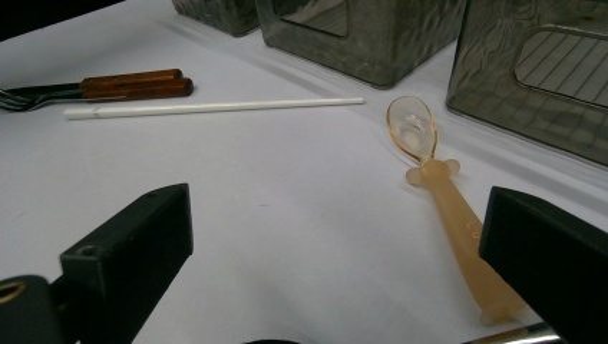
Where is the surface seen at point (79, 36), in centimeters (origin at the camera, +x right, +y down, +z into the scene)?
(-28.9, -17.7, 39.9)

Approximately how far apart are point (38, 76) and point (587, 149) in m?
0.471

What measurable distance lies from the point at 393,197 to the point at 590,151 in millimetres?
102

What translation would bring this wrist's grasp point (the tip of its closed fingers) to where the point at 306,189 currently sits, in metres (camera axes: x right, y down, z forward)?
(-0.007, 0.001, 0.061)

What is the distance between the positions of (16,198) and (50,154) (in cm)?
4.2

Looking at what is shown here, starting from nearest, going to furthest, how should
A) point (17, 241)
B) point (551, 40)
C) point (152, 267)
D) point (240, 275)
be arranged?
1. point (152, 267)
2. point (240, 275)
3. point (17, 241)
4. point (551, 40)

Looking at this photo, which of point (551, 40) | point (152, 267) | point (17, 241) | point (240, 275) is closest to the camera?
point (152, 267)

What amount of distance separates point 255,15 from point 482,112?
24.8cm

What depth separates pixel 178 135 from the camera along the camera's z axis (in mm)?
224

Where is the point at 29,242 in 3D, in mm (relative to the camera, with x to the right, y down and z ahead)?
(-154, 39, 174)

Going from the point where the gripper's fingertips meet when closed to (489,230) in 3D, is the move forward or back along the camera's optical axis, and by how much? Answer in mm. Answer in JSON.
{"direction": "back", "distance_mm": 25}

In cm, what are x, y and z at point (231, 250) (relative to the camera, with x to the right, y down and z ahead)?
(-3.5, 3.8, 15.3)

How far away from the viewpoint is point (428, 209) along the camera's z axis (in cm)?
15.4

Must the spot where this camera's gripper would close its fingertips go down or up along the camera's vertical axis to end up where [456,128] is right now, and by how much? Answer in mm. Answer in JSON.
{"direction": "up", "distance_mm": 36}

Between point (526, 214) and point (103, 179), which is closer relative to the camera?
point (526, 214)

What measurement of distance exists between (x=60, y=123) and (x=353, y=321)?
279 millimetres

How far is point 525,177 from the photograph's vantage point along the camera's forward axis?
0.526 feet

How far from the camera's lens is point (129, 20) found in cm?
41.4

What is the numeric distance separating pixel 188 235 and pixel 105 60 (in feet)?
1.115

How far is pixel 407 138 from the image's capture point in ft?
0.622

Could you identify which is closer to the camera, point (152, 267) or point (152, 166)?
point (152, 267)

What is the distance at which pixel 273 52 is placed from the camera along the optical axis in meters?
0.293

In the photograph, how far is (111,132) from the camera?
0.785 ft

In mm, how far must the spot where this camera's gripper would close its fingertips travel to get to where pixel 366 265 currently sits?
47

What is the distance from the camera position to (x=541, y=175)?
0.159 m

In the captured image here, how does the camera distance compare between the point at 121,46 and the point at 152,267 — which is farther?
the point at 121,46

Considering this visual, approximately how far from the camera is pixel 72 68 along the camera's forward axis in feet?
1.092
